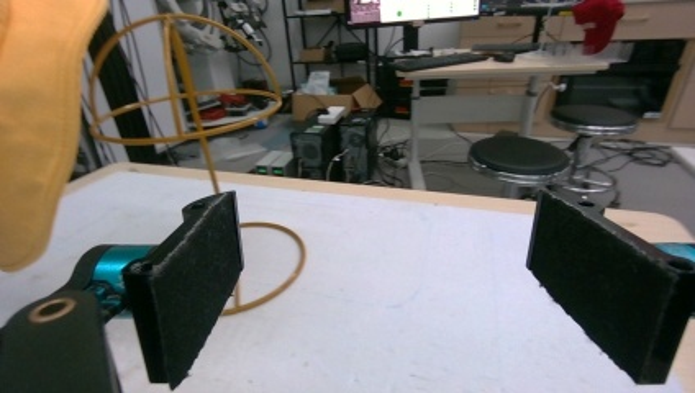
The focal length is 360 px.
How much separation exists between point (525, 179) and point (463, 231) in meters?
0.77

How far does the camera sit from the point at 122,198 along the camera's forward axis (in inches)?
22.45

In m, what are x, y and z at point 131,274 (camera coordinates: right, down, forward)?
(-0.037, 0.014, 0.061)

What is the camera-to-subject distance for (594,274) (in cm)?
7.9

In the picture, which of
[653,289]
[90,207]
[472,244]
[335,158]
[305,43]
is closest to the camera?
[653,289]

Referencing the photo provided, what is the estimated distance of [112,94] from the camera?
1315mm

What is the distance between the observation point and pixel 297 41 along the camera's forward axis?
3234 millimetres

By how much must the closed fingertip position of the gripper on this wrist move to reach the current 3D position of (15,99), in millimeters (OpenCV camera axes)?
(-188, -59, 79)

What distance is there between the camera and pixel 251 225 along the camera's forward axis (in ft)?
1.55

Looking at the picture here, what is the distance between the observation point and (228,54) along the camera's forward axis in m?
3.05

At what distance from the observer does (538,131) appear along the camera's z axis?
2.40 m

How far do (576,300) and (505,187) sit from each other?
4.204ft

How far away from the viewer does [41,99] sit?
194 mm

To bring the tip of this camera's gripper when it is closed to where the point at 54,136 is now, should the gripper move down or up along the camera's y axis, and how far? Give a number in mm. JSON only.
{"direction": "up", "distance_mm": 40}

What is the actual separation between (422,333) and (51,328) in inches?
11.70

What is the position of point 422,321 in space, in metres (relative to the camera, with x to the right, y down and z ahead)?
(0.067, 0.114, 0.320)

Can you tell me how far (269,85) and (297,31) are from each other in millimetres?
551

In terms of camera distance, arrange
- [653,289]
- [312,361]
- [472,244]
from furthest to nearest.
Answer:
[472,244]
[312,361]
[653,289]

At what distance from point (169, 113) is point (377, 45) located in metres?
1.79

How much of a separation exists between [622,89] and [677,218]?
3.638 feet

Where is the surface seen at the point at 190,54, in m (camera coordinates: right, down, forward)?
(-1.215, -1.094, 2.745)

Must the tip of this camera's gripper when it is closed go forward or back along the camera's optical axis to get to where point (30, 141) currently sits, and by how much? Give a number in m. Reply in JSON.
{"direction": "forward", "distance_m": 0.084}

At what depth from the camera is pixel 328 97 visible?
2638 millimetres

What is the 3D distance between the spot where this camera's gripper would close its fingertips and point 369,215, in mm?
371

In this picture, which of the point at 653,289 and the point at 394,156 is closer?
the point at 653,289

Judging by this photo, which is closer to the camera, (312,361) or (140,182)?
(312,361)

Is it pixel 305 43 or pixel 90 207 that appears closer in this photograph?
pixel 90 207
